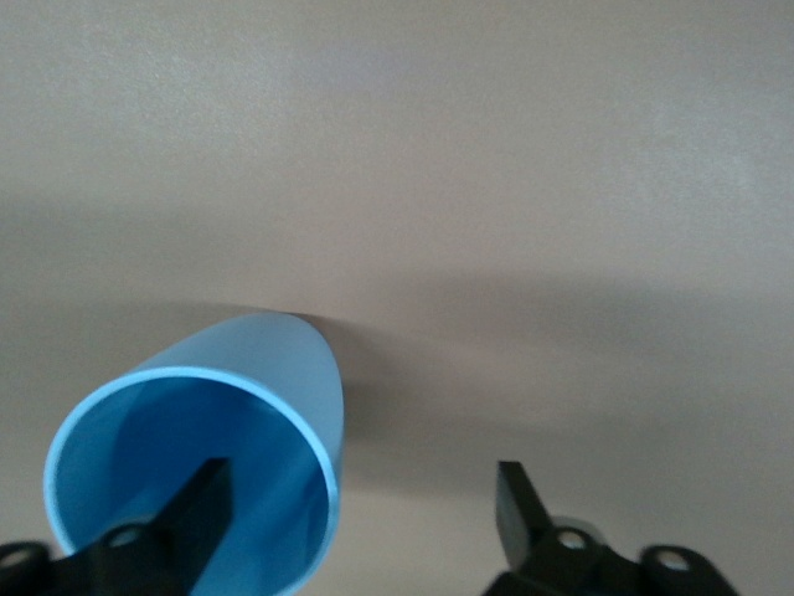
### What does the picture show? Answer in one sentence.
A blue cup sits on a plain greyish surface, with the black fingers of a gripper at the bottom edge and one of them reaching over the cup's opening.

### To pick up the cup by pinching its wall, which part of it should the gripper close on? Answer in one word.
Rim

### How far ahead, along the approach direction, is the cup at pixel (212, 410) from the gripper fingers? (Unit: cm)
5.3 centimetres ahead.

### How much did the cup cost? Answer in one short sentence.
The photo doesn't show the cup's price, so I can't tell.

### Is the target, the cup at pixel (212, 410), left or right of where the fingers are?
Hmm, left.

